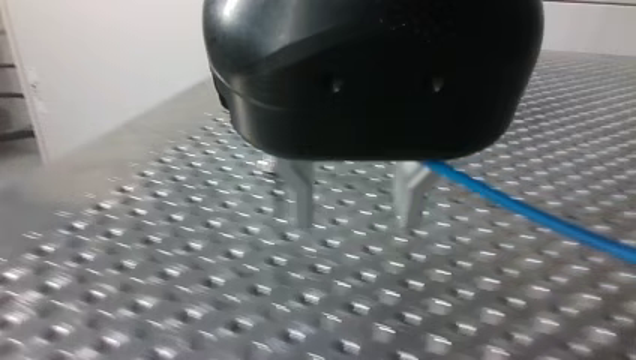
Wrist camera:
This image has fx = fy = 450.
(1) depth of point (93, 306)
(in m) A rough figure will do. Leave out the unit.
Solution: 0.17
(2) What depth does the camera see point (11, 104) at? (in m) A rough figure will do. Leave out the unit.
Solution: 1.72
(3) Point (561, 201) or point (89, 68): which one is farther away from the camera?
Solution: point (89, 68)
